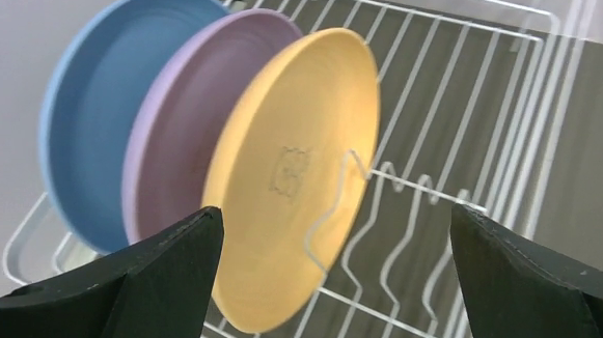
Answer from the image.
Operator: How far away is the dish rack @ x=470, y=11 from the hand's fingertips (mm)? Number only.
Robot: 367
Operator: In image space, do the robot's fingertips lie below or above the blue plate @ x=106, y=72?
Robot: Below
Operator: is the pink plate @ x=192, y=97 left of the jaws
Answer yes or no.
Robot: Yes
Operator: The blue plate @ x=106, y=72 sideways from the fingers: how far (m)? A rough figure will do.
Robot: left 0.14
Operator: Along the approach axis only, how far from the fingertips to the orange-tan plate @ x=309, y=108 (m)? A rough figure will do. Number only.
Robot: 0.12
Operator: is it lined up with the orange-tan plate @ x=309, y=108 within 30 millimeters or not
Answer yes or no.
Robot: No
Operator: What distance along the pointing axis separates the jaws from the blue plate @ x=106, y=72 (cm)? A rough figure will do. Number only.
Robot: 11
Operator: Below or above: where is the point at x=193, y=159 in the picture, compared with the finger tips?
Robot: Above
